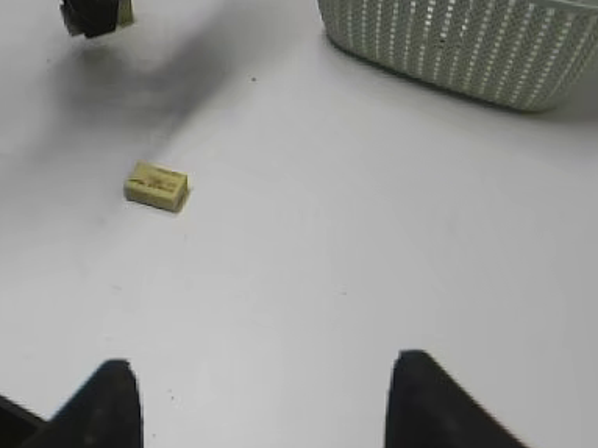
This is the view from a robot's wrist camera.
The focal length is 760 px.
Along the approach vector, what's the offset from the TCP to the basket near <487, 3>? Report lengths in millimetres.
357 millimetres along the approach axis.

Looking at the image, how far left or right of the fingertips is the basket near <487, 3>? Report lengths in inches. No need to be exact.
My estimate is 5 inches right.

